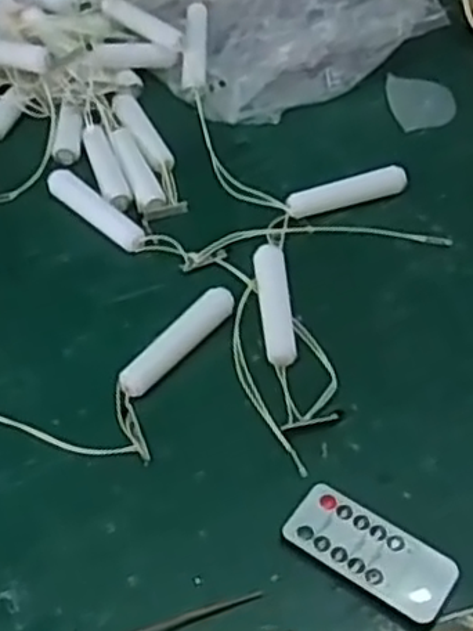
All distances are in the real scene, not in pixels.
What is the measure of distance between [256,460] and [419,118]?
366 millimetres

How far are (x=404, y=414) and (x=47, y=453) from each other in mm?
201

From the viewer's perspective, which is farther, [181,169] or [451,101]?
[451,101]

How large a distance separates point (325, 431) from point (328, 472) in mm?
28

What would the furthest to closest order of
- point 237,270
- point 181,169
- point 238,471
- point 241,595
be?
point 181,169 → point 237,270 → point 238,471 → point 241,595

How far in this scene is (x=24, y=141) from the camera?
639mm

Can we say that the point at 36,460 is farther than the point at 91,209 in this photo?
No

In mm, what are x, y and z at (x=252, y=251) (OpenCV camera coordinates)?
(11, -43, 557)

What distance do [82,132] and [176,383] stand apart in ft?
0.827

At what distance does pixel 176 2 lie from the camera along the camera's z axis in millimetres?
727

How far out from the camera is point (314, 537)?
0.413 m

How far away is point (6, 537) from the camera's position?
16.60 inches

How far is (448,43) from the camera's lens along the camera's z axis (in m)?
0.721

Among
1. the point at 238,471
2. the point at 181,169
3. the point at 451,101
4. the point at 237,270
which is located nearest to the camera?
the point at 238,471

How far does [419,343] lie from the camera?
0.508m

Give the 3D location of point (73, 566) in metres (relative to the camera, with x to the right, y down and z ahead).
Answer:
(-0.080, 0.124, 0.410)

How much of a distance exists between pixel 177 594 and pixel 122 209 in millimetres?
283

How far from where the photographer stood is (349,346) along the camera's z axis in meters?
0.505

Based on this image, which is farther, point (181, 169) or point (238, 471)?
point (181, 169)

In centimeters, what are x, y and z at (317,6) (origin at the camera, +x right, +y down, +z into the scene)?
(6.9, -26.4, 71.3)

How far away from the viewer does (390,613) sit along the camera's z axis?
0.390m

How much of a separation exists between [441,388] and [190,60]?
1.221ft

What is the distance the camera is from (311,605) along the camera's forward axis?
0.396 metres
